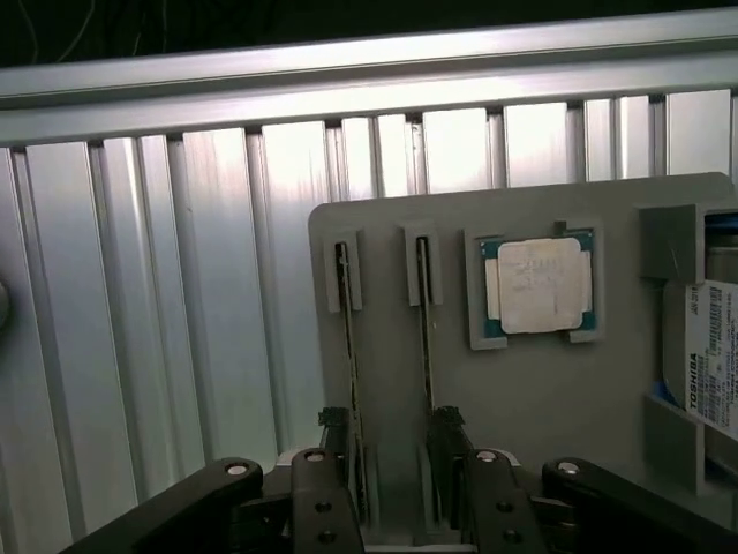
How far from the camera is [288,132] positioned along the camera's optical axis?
0.733 feet

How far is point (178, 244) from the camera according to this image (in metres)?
0.232

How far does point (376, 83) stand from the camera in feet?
0.727

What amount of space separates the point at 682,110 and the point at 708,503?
198 millimetres

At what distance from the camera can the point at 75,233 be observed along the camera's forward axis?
232 millimetres

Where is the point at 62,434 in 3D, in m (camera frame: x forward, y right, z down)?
(0.242, -0.164, 0.082)

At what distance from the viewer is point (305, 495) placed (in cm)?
8.9

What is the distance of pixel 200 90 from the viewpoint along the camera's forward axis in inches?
8.83

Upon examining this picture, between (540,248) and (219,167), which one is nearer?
(540,248)

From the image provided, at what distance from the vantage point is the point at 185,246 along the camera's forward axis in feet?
0.761

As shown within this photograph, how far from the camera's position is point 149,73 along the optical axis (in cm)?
21.7

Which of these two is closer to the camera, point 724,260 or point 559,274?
point 724,260

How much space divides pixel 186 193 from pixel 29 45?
3.779 ft

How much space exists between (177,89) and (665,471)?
0.977ft

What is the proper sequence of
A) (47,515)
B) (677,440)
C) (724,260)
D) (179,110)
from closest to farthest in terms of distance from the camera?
(724,260), (677,440), (179,110), (47,515)

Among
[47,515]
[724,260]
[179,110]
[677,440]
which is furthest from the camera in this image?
[47,515]

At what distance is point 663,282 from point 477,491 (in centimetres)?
17.8

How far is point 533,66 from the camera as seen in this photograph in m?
0.218

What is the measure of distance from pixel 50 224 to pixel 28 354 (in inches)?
2.78

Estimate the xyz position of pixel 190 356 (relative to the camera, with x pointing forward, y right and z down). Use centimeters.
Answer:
(23.6, -9.2, 3.8)

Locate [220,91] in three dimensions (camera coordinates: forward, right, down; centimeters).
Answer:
(22.5, -7.3, -9.5)

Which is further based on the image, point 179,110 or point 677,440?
point 179,110

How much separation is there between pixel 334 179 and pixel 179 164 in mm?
80
